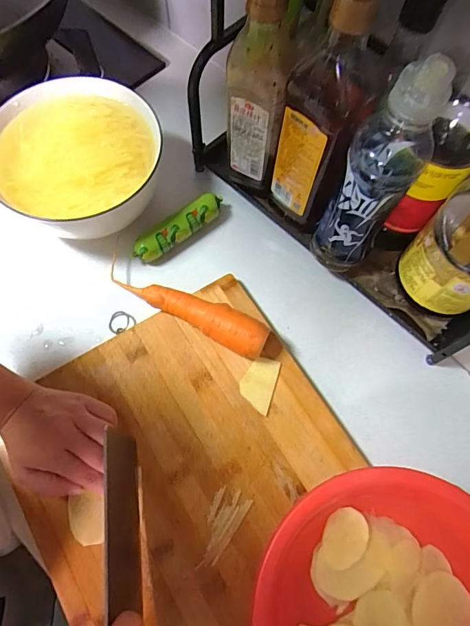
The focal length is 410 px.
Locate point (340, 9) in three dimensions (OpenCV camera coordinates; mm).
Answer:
(77, -223, 302)

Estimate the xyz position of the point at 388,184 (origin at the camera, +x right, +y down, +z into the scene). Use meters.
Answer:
(0.133, -0.111, 0.358)

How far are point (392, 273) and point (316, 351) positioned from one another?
0.440 ft

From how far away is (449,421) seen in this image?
45.5 centimetres

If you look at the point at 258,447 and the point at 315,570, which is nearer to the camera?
the point at 315,570

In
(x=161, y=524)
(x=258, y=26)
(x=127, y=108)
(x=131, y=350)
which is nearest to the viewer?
(x=258, y=26)

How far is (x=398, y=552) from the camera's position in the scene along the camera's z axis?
374mm

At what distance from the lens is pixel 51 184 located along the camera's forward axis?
1.543 feet

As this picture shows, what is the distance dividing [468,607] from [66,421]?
39.0 cm

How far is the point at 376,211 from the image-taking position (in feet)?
1.268

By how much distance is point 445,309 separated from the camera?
0.450m

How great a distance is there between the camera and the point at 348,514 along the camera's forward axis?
37.8 centimetres

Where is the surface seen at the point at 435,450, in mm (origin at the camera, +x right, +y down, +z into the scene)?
(216, 148, 444)

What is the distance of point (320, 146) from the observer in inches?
15.42

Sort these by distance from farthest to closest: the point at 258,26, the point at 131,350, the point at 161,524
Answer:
the point at 131,350 → the point at 161,524 → the point at 258,26

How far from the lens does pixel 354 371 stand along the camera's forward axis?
18.65 inches

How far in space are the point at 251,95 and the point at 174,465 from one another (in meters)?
0.375

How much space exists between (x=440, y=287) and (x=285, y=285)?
0.173 meters

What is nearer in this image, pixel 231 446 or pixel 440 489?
pixel 440 489

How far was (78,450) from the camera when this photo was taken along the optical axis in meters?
0.373

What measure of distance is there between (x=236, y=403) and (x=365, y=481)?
0.484 ft

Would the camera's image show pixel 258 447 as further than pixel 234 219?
No

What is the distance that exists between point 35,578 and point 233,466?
12.78 inches
